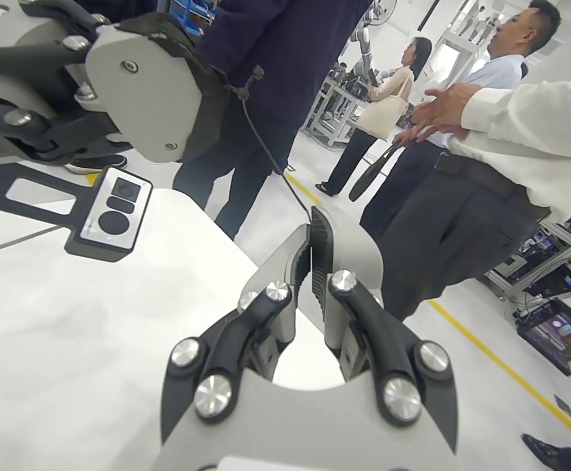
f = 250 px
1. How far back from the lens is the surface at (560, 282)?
2.23 m
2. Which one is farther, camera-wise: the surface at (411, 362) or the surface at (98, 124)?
The surface at (98, 124)
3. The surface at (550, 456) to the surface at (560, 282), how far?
1.76 m
